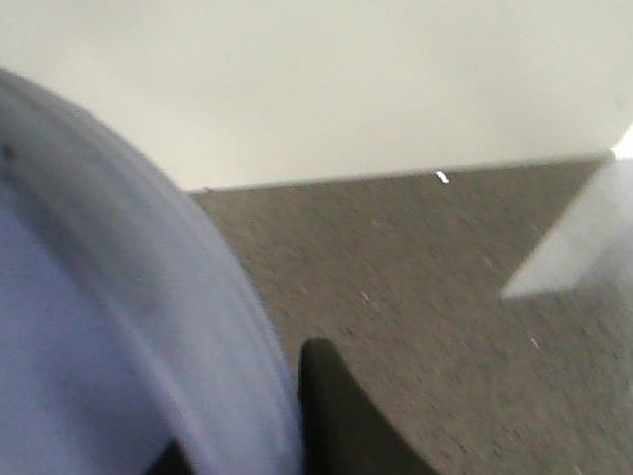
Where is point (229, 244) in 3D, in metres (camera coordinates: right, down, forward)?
(-0.066, 0.005, 0.500)

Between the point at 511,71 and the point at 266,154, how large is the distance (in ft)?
0.689

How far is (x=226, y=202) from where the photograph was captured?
20.63 inches

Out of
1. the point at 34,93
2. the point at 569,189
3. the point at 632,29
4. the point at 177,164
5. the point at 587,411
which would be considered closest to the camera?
the point at 34,93

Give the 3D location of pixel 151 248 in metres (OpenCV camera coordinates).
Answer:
(-0.021, 0.001, 0.086)

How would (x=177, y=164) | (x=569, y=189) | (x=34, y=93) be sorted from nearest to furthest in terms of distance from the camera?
(x=34, y=93)
(x=177, y=164)
(x=569, y=189)

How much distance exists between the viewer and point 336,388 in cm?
9.6

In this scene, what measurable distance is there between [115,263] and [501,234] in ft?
1.663

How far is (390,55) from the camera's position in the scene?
19.12 inches

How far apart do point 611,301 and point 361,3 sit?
0.976ft

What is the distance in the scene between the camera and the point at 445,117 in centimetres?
56.8

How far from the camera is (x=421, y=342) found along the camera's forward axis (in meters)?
0.479

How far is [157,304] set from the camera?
0.255 ft

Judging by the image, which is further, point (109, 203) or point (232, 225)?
point (232, 225)

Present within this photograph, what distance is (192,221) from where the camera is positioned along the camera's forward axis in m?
0.107

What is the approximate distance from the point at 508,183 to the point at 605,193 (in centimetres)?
8.7

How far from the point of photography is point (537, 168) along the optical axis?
1.994 ft

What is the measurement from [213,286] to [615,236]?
54.8 centimetres

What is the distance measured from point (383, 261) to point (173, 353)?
446 millimetres

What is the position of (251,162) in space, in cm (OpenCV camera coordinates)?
(-5.3, -6.0, 53.3)

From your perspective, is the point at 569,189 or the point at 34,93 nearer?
the point at 34,93

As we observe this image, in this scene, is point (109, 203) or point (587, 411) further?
point (587, 411)

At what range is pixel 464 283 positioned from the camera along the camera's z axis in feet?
1.694
